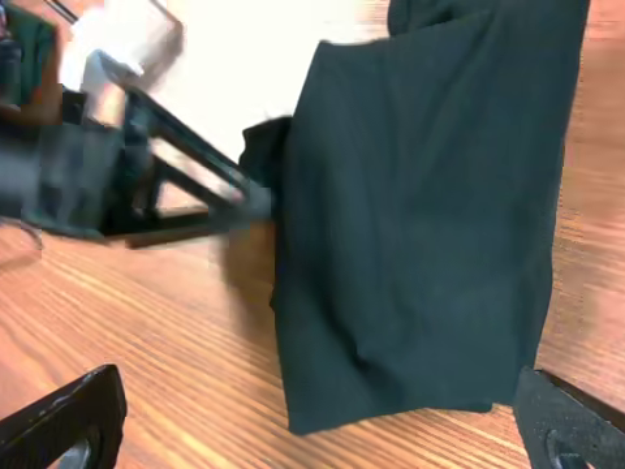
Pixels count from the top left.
**Question:** If you measured straight from the surface at (x=34, y=287) to the surface at (x=487, y=55) with a ruler, what would you get (mm)? No need to be exact. Number only.
**Answer:** 480

**Question:** Relative to the camera, is the surface at (x=274, y=401) nearer than the surface at (x=34, y=287)?
**Answer:** Yes.

**Question:** i need the depth for the surface at (x=63, y=265)
Report lengths in mm. No need to be exact. Number only.
**Answer:** 436

**Question:** Identify the one closer to the camera: the surface at (x=487, y=55) or the surface at (x=158, y=358).
**Answer:** surface at (x=487, y=55)

**Question:** How far into the scene is the surface at (x=225, y=30), counting from the camera (mm)? No need to be exact. Number only.
**Answer:** 346

**Question:** Estimate the true distance between the surface at (x=225, y=30) and the surface at (x=274, y=401). Report lengths in mm. No need to be exact. Number only.
**Answer:** 294

